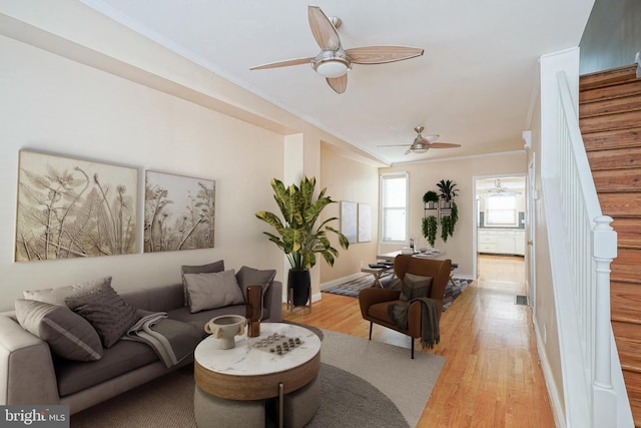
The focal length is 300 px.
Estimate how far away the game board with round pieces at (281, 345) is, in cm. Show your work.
Opposite edges: (252, 346), (303, 341)
Real span ~ 36.2 cm
Span in the image = sqrt((303 - 252)**2 + (346 - 341)**2) = 51 px
Depth = focal length * real span / span in the image = 300 * 36.2 / 51 = 212.9 cm
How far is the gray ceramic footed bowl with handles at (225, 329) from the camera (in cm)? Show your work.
Opposite edges: (204, 326), (246, 326)
Real span ~ 28.8 cm
Span in the image = 246 - 204 = 42 px
Depth = focal length * real span / span in the image = 300 * 28.8 / 42 = 205.7 cm
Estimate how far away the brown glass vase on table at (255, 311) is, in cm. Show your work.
Opposite edges: (254, 284), (253, 337)
Real span ~ 39.1 cm
Span in the image = sqrt((254 - 253)**2 + (337 - 284)**2) = 53 px
Depth = focal length * real span / span in the image = 300 * 39.1 / 53 = 221.3 cm
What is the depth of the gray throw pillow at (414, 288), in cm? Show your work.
Opposite edges: (401, 286), (430, 286)
Real span ~ 32.1 cm
Span in the image = 430 - 401 = 29 px
Depth = focal length * real span / span in the image = 300 * 32.1 / 29 = 332.1 cm
